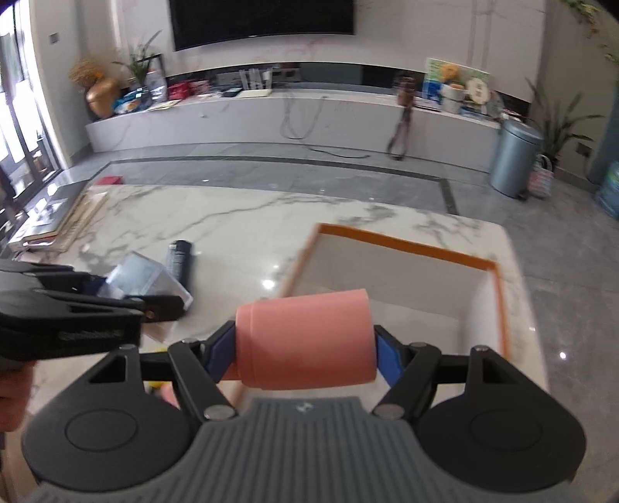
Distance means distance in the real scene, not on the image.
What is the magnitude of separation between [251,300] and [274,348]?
0.879 feet

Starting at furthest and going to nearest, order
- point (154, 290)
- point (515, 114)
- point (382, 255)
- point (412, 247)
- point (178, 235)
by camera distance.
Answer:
1. point (515, 114)
2. point (178, 235)
3. point (382, 255)
4. point (412, 247)
5. point (154, 290)

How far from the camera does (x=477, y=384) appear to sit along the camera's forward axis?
0.224 ft

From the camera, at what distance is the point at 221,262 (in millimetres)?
441

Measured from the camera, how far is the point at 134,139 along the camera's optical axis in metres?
1.83

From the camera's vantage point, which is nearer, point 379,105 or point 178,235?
point 178,235

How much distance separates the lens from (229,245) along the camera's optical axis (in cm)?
46.9

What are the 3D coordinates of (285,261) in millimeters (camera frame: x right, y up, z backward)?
(-30, -2, -439)

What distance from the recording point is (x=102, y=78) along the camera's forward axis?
157.6 centimetres

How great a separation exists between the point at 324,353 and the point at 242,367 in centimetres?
4.0

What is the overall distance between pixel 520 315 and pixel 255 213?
0.49 meters

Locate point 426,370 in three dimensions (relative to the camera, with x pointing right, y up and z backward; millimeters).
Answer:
(39, -35, -82)

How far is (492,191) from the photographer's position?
1.31 m

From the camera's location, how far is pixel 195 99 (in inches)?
64.15

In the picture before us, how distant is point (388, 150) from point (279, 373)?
1.64m

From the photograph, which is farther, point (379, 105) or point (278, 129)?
point (278, 129)

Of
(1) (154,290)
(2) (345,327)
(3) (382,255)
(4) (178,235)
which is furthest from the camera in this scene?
(4) (178,235)

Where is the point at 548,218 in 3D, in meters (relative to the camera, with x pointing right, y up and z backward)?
(1.324, 0.227, -1.156)

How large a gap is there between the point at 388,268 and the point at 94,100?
249.9 centimetres

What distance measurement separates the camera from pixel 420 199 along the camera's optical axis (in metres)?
1.24

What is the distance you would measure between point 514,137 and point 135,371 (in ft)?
5.33

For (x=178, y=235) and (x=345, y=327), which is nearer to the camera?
(x=345, y=327)

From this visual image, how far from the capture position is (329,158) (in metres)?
1.52
